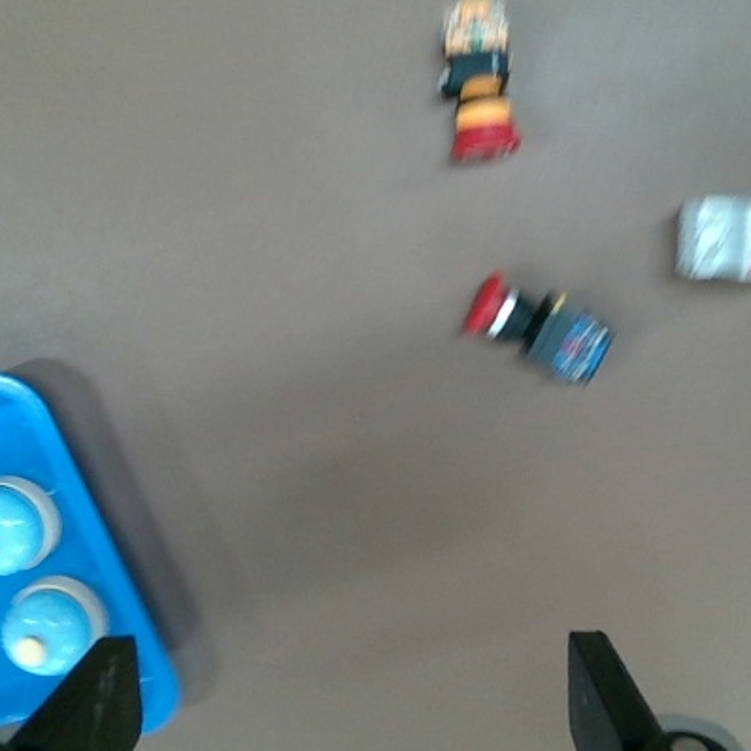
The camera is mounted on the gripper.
Question: How far is the bells near column 0, row 527 laterally from where the fingertips are (mm)?
Answer: Left 239 millimetres.

Question: Along the approach vector, what's the offset from the TCP to the bells near column 0, row 527 (mm)?
Answer: 290 millimetres.

